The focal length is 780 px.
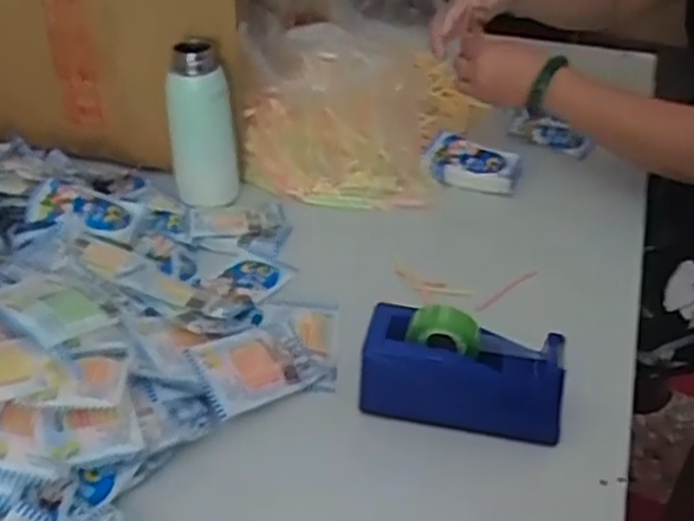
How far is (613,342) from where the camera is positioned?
34.82 inches

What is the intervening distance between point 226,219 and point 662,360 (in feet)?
1.666

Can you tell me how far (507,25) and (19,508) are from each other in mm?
1018

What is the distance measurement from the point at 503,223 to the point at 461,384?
1.130ft

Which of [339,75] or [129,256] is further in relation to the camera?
[339,75]

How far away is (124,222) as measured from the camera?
2.393ft

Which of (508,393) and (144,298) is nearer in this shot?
(508,393)

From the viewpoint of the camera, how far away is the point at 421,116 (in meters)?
0.973

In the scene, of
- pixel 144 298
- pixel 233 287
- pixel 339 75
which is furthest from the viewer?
pixel 339 75

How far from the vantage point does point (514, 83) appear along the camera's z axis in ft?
2.908

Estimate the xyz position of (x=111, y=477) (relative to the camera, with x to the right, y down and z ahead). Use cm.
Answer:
(-15.6, 14.4, 51.6)

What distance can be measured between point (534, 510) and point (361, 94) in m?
0.447

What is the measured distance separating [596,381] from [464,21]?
0.437 meters

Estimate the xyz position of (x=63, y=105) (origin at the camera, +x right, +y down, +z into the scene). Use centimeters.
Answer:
(-31.5, -17.1, 86.5)

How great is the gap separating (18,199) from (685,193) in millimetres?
679

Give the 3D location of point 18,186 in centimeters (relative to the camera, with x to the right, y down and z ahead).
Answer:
(-32.0, -7.2, 75.7)

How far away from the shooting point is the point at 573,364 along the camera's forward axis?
885 mm

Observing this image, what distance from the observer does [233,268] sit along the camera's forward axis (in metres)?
0.744

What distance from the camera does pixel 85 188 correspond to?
0.745 metres

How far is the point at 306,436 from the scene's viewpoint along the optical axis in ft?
1.873

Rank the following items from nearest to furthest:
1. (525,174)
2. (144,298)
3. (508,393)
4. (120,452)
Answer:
1. (120,452)
2. (508,393)
3. (144,298)
4. (525,174)

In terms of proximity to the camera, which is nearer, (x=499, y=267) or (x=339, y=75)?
(x=339, y=75)

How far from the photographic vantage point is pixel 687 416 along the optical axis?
145.3 centimetres
